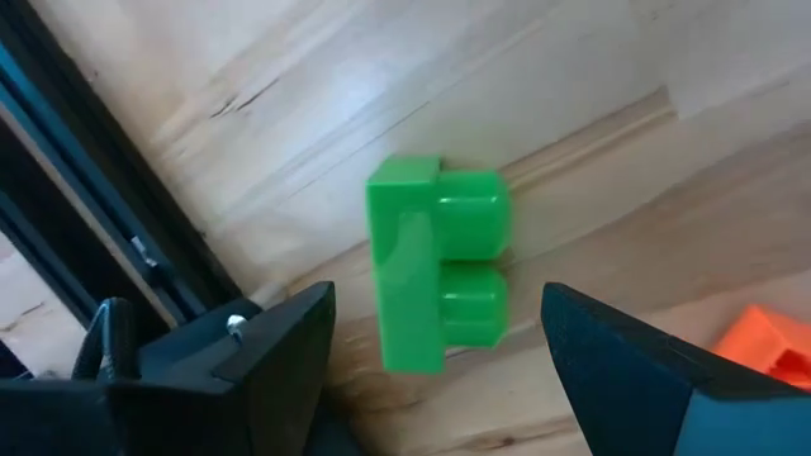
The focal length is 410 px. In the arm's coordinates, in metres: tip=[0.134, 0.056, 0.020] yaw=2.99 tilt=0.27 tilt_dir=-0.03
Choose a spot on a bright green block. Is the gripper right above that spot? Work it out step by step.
Bright green block: at (437, 210)
Spot straight below the gripper: (456, 276)
Gap right in the picture ≈ -0.005 m
Gap up in the picture ≈ 0.021 m
Picture right, in the arm's axes = (cos(yaw), sin(yaw)) = (cos(2.99), sin(2.99)) = (-0.989, 0.151)
Picture up, in the arm's axes = (-sin(yaw), cos(yaw)) = (-0.151, -0.989)
Move = gap right × picture right + gap up × picture up = -0.005 × (-0.989, 0.151) + 0.021 × (-0.151, -0.989) = (0.002, -0.022) m
Goal = tip + move = (0.134, 0.056) + (0.002, -0.022) = (0.136, 0.034) m
Length of the move = √(0.002² + (-0.022)²) = 0.022 m
Lined up (within 0.02 m)? 0.022 ≥ 0.02, so no
